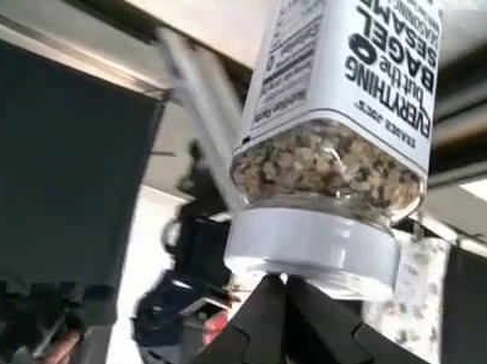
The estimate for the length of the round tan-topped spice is 0.049 metres.
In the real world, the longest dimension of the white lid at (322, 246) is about 0.042 metres.
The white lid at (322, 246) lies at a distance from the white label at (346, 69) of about 0.044 metres.
